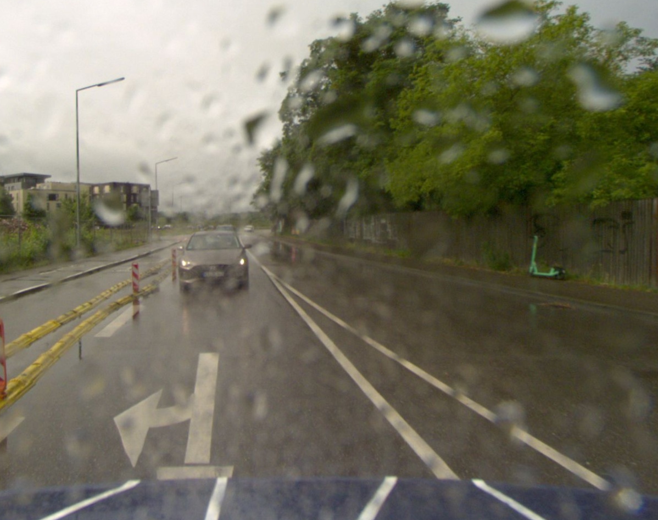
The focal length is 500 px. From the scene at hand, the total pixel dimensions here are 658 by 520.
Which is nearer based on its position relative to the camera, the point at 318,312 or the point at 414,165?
the point at 318,312

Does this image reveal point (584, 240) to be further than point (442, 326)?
Yes

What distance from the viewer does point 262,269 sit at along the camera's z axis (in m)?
18.8

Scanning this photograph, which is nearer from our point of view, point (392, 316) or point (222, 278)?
point (392, 316)

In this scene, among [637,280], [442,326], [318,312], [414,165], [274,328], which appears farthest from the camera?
[414,165]

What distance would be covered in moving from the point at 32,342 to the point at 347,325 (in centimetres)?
492

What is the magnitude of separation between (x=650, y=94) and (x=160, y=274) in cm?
1553

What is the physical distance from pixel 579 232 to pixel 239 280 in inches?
355

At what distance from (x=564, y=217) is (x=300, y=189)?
65.9 feet

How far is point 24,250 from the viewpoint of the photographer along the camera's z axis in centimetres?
1728

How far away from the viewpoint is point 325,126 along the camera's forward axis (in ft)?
81.2

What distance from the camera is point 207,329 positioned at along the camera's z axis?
788 centimetres

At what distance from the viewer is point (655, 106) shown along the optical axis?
16191mm

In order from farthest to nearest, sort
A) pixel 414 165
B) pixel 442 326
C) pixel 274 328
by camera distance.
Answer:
pixel 414 165, pixel 442 326, pixel 274 328

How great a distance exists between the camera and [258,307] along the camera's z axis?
1008 centimetres

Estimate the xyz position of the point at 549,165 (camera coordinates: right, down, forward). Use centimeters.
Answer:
(575, -264, 1519)

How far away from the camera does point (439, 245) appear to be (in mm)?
21786

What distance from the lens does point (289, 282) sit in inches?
582

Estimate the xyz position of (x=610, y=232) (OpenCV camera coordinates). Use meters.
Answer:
(6.50, -0.72, 13.85)

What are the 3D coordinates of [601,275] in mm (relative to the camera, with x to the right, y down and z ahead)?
(6414, 325, 14171)

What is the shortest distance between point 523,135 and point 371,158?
29.4 ft

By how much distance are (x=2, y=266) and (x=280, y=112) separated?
24.8m

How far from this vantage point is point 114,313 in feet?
29.5
